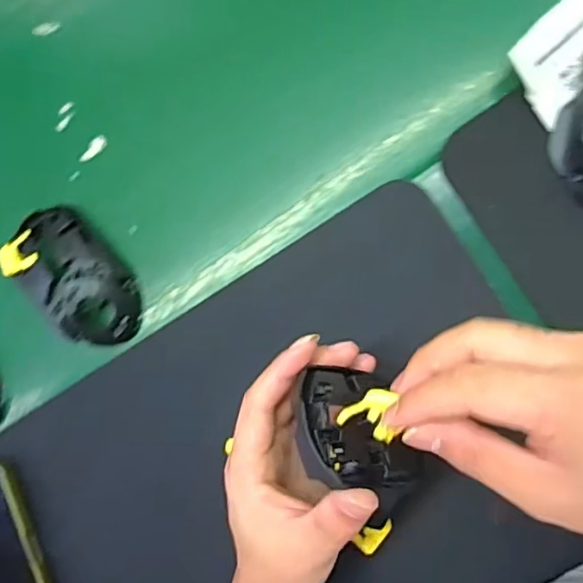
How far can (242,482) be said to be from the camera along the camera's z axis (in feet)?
0.99

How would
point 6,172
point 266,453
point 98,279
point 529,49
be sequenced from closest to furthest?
point 266,453 < point 529,49 < point 98,279 < point 6,172

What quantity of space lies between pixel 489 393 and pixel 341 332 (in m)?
0.22

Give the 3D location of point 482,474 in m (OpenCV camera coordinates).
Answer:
(0.079, 0.074, 0.234)

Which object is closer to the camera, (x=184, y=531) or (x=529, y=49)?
(x=529, y=49)

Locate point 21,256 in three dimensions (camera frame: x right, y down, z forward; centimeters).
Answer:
(-19.9, -2.8, 44.4)

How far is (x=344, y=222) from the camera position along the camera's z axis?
415mm

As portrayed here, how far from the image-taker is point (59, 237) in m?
0.44

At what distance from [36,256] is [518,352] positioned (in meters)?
0.36

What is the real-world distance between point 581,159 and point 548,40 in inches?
3.44

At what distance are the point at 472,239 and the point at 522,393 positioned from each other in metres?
0.21

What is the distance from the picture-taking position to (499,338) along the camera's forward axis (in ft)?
0.76

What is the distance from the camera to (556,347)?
0.22m

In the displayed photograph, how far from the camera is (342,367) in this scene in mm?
302

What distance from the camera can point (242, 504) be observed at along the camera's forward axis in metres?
0.30

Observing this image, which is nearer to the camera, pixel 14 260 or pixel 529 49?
pixel 529 49

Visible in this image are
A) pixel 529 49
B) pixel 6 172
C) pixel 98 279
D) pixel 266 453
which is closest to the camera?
pixel 266 453

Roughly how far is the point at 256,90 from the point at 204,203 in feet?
0.40

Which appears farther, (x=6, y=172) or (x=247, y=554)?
(x=6, y=172)

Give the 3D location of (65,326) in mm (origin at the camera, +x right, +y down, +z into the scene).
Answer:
(-161, 24, 434)

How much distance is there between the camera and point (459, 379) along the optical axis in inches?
8.75

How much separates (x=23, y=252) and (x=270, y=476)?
26.9 centimetres

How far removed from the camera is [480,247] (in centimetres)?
39.6
